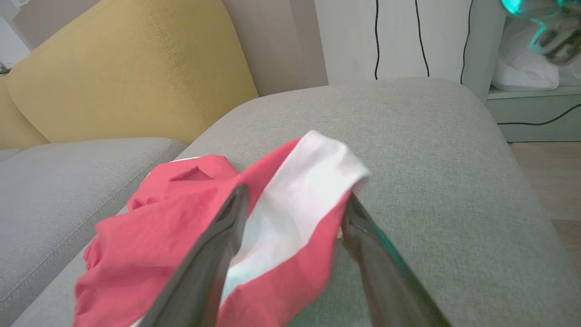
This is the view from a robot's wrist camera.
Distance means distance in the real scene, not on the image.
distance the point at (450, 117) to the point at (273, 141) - 0.234 m
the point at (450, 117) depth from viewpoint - 0.277 m
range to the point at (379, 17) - 0.738 m
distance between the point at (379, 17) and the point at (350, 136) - 0.697 m
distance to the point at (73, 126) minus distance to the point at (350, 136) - 0.632 m
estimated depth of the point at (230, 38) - 0.632 m
